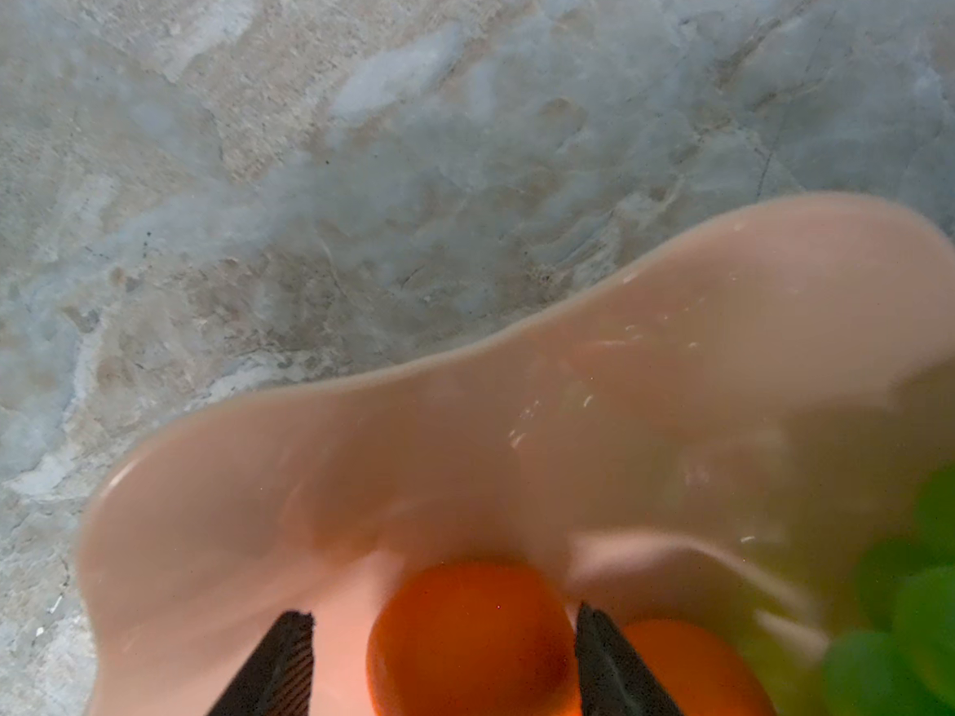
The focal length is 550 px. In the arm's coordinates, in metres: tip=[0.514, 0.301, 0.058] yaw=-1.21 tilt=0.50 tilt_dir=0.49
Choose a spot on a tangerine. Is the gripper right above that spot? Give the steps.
Tangerine: pixel (696, 666)
Going straight down, the gripper lands at: (445, 543)
Error right in the picture ≈ 0.051 m
Error up in the picture ≈ -0.011 m
Picture right, in the arm's axes = (cos(yaw), sin(yaw)) = (cos(-1.21), sin(-1.21)) = (0.353, -0.936)
Picture up, in the arm's axes = (-sin(yaw), cos(yaw)) = (0.936, 0.353)
Move = error right * picture right + error up * picture up = 0.051 * (0.353, -0.936) + (-0.011) * (0.936, 0.353) = (0.008, -0.052) m
Goal = tip + move = (0.514, 0.301) + (0.008, -0.052) = (0.522, 0.249) m
Distance to move = sqrt(0.008^2 + (-0.052)^2) = 0.053 m
Lined up (within 0.02 m)? 0.053 >= 0.02, so no
